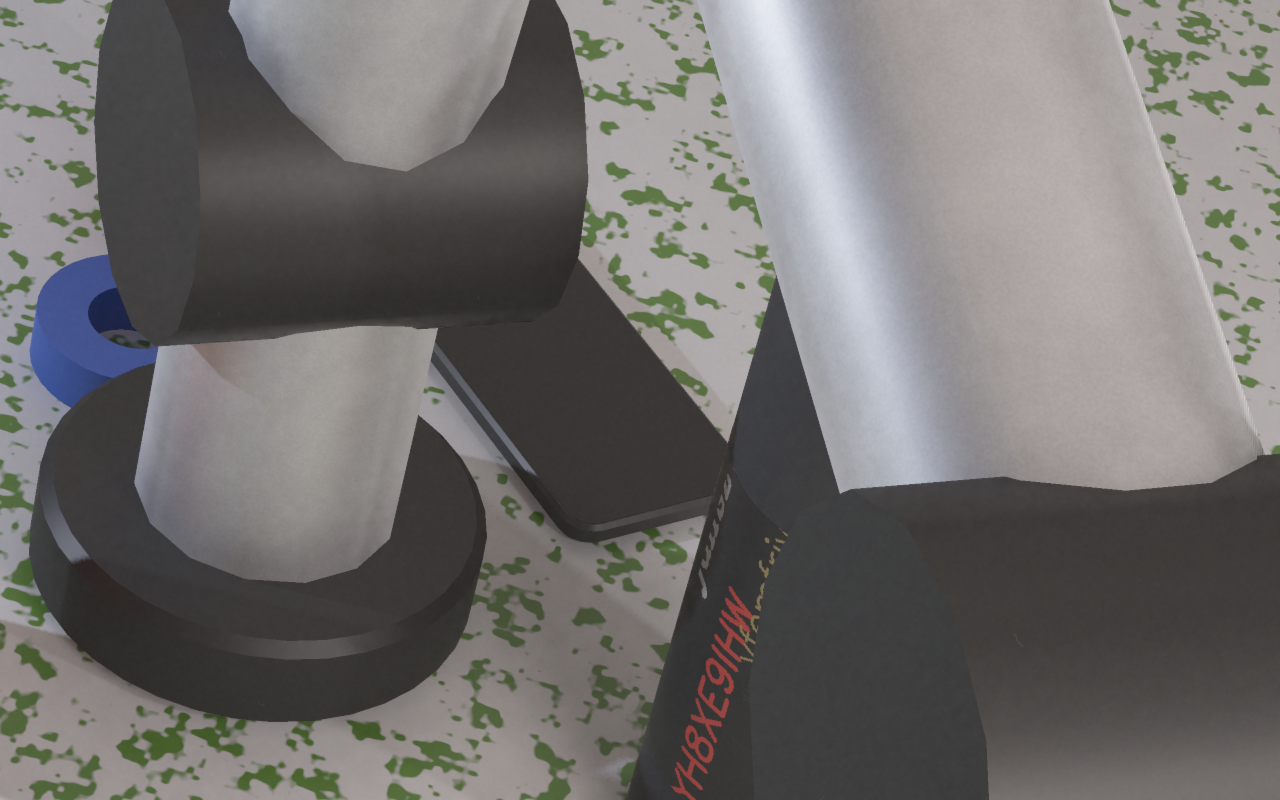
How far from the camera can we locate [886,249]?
920 millimetres

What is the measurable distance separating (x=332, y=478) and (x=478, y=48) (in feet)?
0.550

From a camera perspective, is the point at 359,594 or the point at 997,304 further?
the point at 359,594

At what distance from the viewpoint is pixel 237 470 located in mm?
1401

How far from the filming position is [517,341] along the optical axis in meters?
1.583

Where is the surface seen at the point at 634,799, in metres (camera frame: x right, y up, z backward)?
(-0.002, -0.122, -1.415)

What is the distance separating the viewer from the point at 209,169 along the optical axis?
1.302m

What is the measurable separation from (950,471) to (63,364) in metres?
0.669

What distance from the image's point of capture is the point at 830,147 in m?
0.935

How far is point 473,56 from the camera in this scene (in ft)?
4.269

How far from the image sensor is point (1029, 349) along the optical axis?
89.9 centimetres

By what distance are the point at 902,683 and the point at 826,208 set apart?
0.387 ft

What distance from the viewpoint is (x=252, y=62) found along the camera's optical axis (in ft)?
4.305

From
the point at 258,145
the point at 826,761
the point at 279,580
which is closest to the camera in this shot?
the point at 826,761

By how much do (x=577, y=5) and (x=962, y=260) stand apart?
859 mm

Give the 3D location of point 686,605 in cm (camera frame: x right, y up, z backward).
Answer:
(1.4, -6.1, -136.8)

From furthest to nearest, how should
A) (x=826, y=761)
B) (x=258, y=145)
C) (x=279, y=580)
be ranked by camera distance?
(x=279, y=580)
(x=258, y=145)
(x=826, y=761)

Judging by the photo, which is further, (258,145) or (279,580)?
(279,580)

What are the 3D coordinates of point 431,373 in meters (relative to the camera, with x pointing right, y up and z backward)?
(-0.071, 0.009, -1.574)

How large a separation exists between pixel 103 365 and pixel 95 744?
0.514 feet

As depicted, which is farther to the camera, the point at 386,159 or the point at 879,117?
the point at 386,159

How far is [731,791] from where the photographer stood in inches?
53.88
